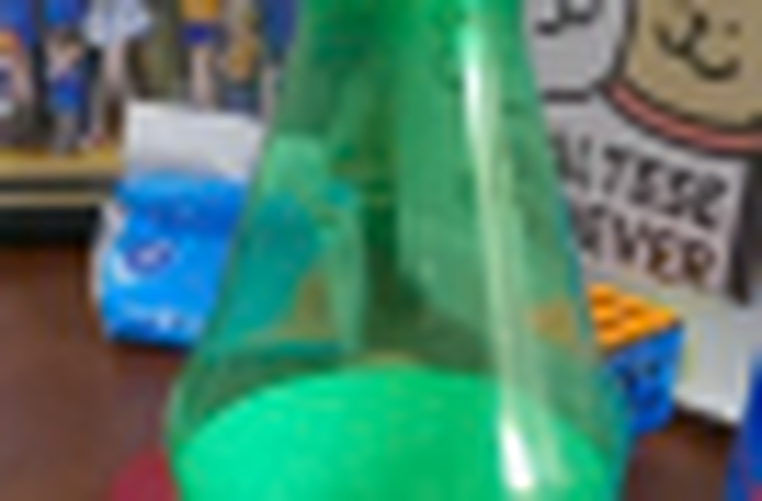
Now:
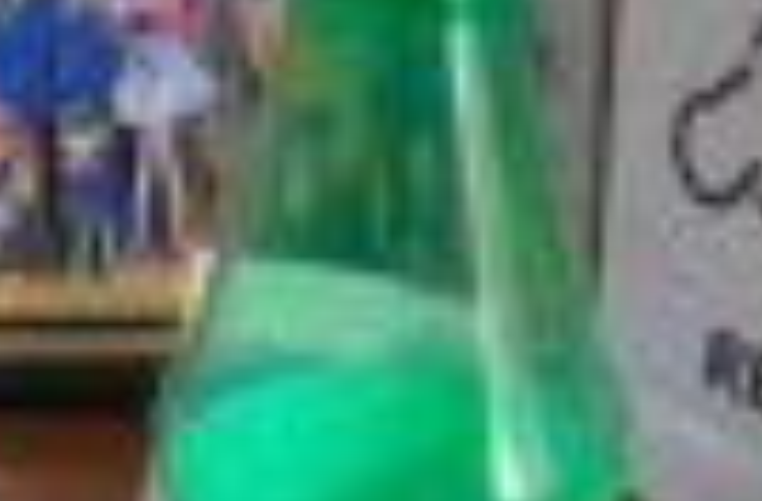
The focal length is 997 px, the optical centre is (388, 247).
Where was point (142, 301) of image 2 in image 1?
[99, 169]
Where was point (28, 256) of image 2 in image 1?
[21, 137]
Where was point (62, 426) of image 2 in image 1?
[41, 255]
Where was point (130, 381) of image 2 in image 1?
[88, 223]
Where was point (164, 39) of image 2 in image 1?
out of view
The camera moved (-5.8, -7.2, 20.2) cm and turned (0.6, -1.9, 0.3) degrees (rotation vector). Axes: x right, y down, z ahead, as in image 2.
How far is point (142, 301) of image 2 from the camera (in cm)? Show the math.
Same point in image 1: (99, 169)
Lens distortion: too large to triangulate
Estimated depth ≈ 46.9 cm
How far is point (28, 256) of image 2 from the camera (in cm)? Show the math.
Same point in image 1: (21, 137)
Lens distortion: too large to triangulate
Estimated depth ≈ 45.8 cm
